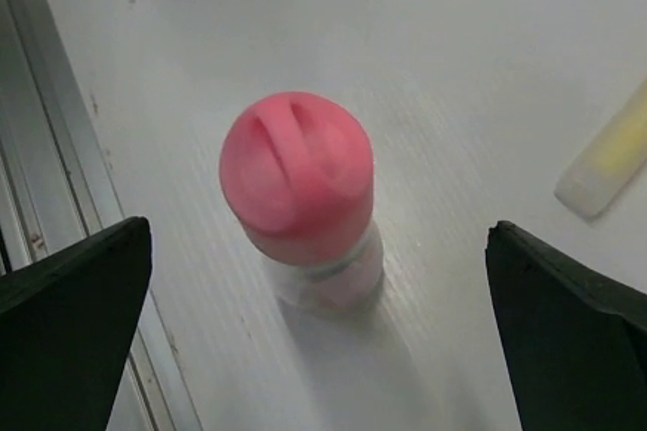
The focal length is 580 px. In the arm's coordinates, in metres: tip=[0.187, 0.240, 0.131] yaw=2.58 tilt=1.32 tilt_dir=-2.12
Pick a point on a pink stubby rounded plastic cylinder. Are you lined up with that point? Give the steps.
Pink stubby rounded plastic cylinder: pixel (298, 166)
Where the gripper would land if it went straight down: (315, 233)
Gap right in the image ≈ -0.003 m
Gap up in the image ≈ 0.012 m
Image right, in the arm's axes = (cos(yaw), sin(yaw)) = (cos(2.58), sin(2.58)) = (-0.846, 0.533)
Image up, in the arm's axes = (-sin(yaw), cos(yaw)) = (-0.533, -0.846)
Move = gap right × image right + gap up × image up = -0.003 × (-0.846, 0.533) + 0.012 × (-0.533, -0.846) = (-0.004, -0.012) m
Goal = tip + move = (0.187, 0.240) + (-0.004, -0.012) = (0.183, 0.228) m
Distance to move = √((-0.004)² + (-0.012)²) = 0.013 m
Lined up (within 0.02 m)? 0.013 < 0.02, so yes
